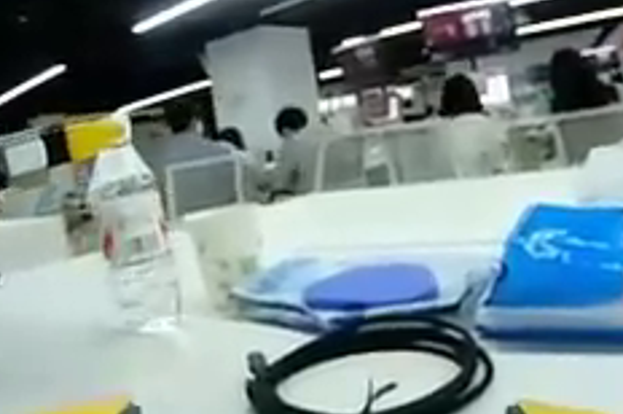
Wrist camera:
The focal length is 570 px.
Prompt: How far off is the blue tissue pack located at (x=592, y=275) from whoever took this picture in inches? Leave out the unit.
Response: 11.4

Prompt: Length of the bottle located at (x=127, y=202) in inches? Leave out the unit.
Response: 5.8

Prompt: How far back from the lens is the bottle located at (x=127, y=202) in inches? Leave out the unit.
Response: 16.9

